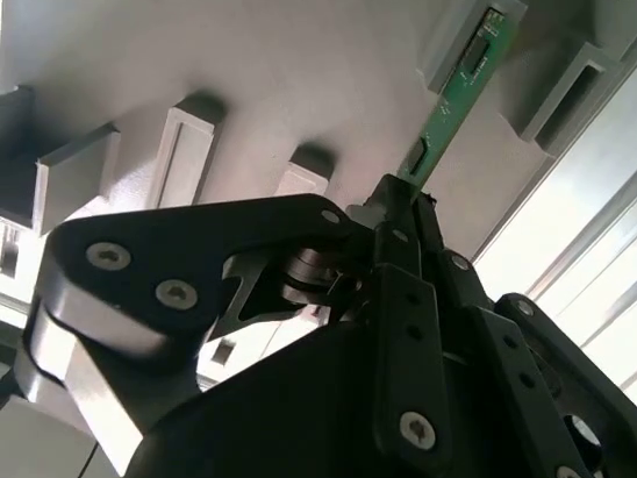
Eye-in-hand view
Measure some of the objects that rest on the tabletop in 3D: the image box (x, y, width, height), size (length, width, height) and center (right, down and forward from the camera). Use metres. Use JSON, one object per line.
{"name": "gray plastic slot holder", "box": [517, 42, 100, 113], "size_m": [0.033, 0.015, 0.028], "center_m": [0.081, -0.050, 0.148]}

